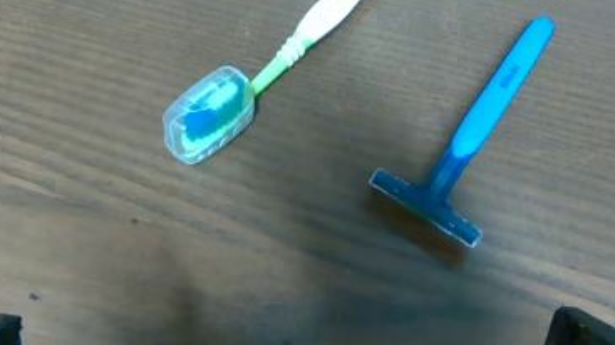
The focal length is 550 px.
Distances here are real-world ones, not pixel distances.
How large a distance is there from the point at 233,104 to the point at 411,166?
0.235 ft

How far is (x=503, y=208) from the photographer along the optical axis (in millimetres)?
206

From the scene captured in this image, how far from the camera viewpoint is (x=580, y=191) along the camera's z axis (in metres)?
0.211

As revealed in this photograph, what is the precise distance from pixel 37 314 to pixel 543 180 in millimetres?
189

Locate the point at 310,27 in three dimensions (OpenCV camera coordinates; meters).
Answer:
(0.001, -0.062, 0.231)

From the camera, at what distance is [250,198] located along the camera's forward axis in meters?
0.202

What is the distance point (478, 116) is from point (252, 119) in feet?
0.282

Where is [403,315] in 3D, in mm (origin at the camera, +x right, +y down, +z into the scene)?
(32, 48, 186)

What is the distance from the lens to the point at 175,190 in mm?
202

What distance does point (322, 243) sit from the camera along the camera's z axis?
0.643 feet

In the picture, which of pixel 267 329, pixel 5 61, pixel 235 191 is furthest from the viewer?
pixel 5 61

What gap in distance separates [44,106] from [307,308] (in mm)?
133

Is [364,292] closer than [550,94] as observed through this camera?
Yes

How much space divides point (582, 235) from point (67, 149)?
195 millimetres

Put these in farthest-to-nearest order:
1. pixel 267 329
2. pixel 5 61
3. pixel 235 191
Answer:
1. pixel 5 61
2. pixel 235 191
3. pixel 267 329

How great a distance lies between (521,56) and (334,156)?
0.087 meters

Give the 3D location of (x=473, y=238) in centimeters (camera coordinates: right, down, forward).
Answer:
(5.7, 2.3, 19.2)

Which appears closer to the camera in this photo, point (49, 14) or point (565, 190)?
point (565, 190)

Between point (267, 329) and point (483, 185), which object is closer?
point (267, 329)

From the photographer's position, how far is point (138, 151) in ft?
0.682

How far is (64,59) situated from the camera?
0.226 meters

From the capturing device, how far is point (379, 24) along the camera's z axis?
0.244 meters

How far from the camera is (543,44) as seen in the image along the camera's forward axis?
0.229 m
